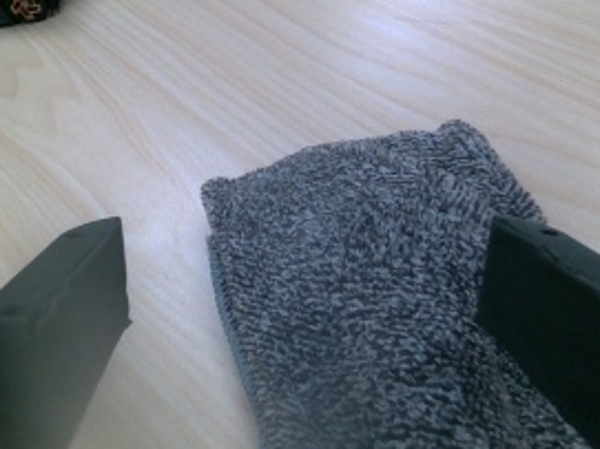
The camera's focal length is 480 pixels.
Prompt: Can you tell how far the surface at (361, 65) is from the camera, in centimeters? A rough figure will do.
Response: 23 cm

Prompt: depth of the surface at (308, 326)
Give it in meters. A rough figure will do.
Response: 0.13 m

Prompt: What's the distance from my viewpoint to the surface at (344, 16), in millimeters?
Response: 249 mm

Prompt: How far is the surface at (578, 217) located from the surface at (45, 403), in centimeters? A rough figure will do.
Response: 18 cm

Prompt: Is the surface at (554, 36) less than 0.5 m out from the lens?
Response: yes

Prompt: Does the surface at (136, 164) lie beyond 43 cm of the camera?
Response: no

